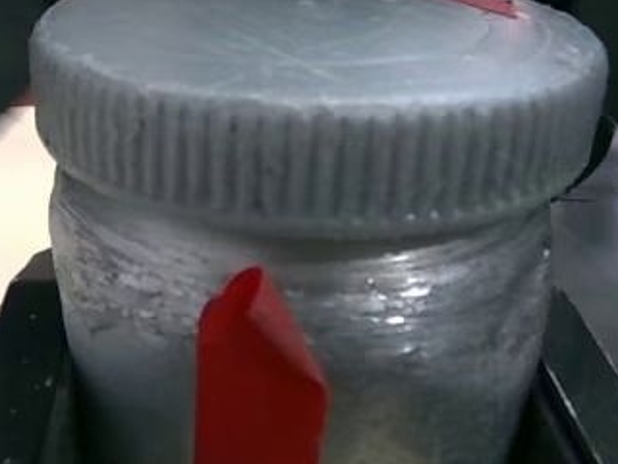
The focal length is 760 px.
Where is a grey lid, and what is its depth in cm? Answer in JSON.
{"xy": [284, 97], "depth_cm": 5.3}
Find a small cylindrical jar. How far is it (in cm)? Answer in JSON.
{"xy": [452, 132], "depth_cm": 5.3}
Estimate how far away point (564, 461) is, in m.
0.060
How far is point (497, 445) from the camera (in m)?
0.064
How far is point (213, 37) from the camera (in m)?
0.062
